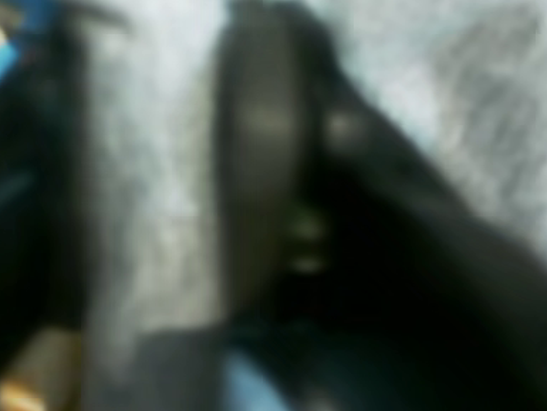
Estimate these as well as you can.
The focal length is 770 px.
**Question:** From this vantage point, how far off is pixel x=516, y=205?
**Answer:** 13.4 cm

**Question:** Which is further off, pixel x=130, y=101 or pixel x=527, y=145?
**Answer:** Pixel x=527, y=145

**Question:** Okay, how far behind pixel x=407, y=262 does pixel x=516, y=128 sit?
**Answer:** 5.1 cm

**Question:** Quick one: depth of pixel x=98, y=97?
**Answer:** 9.6 cm

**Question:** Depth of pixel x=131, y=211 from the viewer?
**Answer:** 9.8 cm

